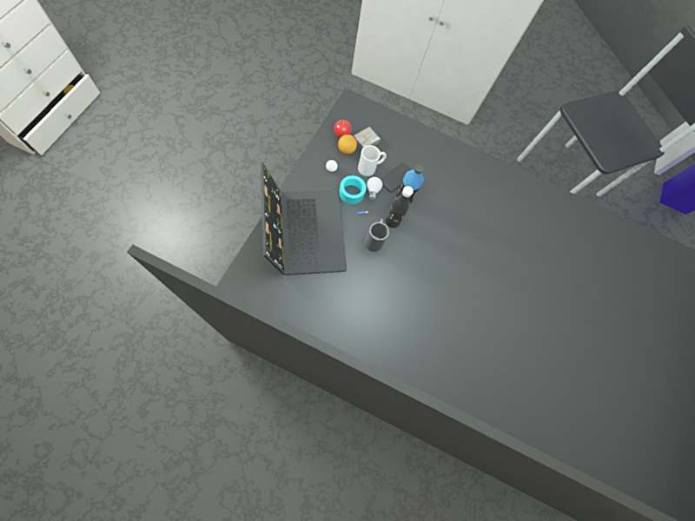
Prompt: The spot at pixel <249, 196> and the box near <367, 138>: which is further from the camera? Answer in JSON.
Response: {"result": "spot at pixel <249, 196>"}

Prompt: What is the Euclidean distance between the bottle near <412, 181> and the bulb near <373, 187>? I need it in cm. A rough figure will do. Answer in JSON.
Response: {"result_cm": 17}

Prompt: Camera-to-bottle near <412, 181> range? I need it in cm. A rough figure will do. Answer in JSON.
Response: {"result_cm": 138}

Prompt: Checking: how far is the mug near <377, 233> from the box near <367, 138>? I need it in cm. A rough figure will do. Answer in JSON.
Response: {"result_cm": 43}

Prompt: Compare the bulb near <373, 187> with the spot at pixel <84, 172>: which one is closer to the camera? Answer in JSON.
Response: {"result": "bulb near <373, 187>"}

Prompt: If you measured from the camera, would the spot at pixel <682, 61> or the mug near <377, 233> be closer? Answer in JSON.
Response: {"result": "mug near <377, 233>"}

